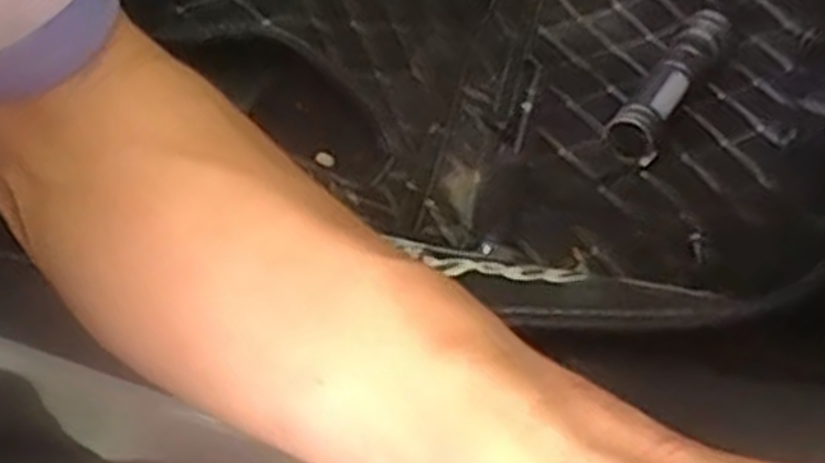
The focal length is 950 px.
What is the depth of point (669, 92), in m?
0.600
